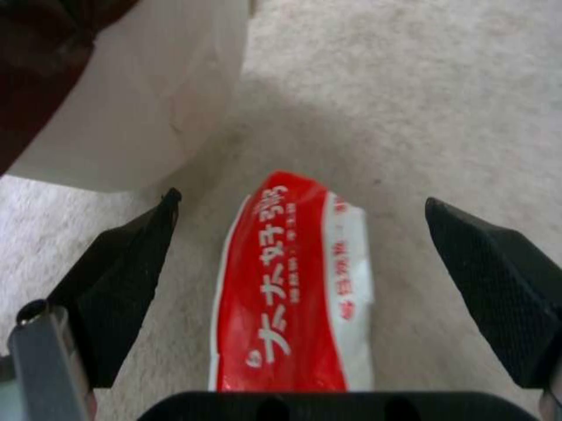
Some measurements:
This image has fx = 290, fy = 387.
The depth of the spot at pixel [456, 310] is 191mm.
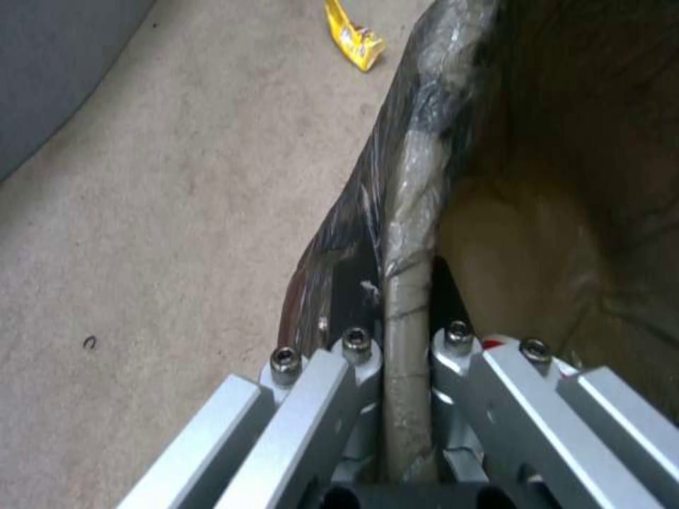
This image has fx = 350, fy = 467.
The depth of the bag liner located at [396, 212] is 96mm.
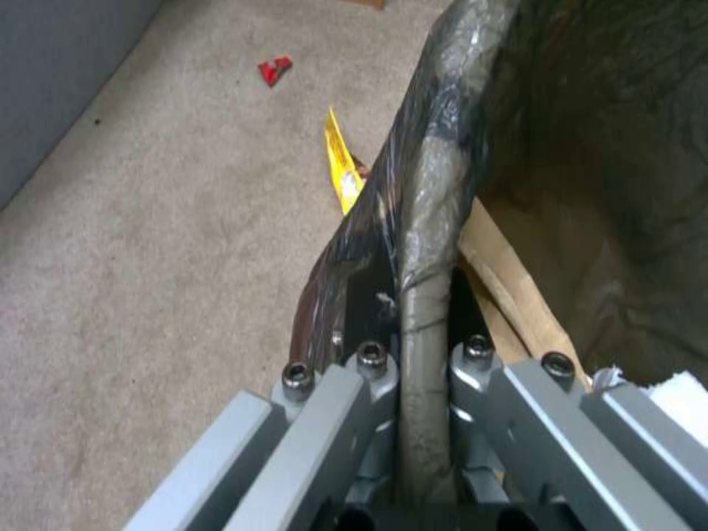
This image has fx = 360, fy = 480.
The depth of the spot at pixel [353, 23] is 799mm.
